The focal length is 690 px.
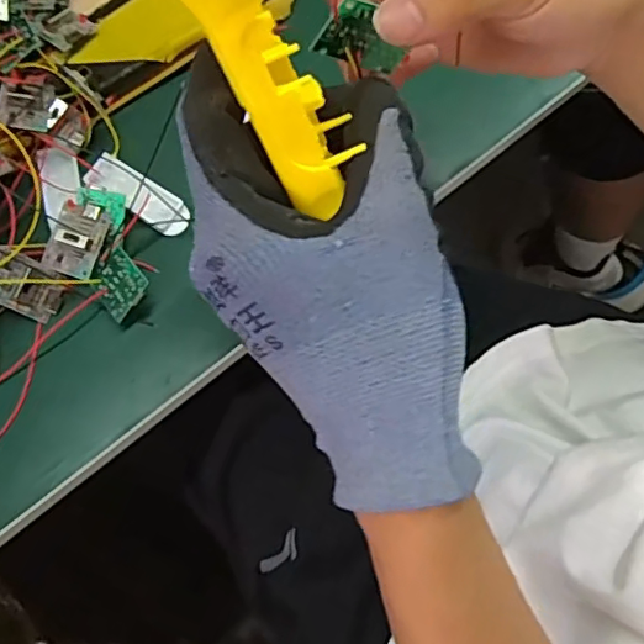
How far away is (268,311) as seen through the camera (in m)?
0.207

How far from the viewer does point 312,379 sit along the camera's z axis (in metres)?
0.213

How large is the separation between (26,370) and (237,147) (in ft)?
0.602

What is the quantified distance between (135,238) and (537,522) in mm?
249

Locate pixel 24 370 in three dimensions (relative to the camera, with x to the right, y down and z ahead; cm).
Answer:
(-14.3, 2.3, 32.8)

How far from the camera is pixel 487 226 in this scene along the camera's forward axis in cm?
119.3

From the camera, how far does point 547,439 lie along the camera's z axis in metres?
0.400

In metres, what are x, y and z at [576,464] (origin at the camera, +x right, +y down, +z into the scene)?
(0.132, 0.074, 0.376)

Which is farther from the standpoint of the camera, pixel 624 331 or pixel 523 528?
pixel 624 331

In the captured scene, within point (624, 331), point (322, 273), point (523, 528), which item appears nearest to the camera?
point (322, 273)

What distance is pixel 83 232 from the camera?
33.8cm

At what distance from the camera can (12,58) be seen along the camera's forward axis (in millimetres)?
347

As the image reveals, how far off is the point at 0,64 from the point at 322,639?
1.210 ft

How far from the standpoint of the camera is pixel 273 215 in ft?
0.678

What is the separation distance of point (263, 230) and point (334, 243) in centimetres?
2.1

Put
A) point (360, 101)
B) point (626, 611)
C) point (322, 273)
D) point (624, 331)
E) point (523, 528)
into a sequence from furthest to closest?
point (624, 331)
point (523, 528)
point (626, 611)
point (360, 101)
point (322, 273)

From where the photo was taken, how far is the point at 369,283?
0.201 metres

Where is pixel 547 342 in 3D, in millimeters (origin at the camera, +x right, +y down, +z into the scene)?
(139, 12, 439)

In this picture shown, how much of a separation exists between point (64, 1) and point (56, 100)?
6.7 cm

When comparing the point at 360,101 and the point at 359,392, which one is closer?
the point at 359,392

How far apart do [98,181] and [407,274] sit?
0.216 meters

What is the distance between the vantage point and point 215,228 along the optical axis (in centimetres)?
20.5
